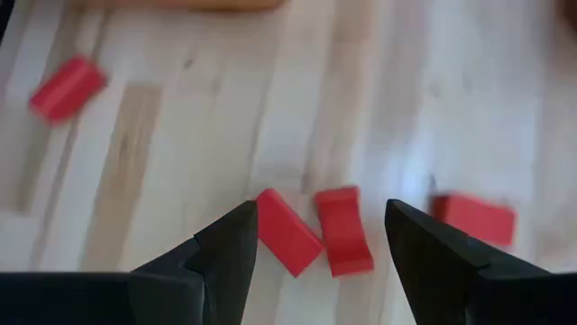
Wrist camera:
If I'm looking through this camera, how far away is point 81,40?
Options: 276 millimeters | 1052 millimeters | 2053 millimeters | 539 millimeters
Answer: 276 millimeters
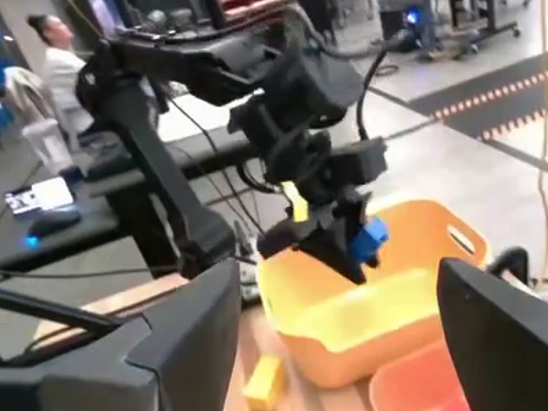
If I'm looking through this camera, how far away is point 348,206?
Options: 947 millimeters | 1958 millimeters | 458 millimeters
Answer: 458 millimeters
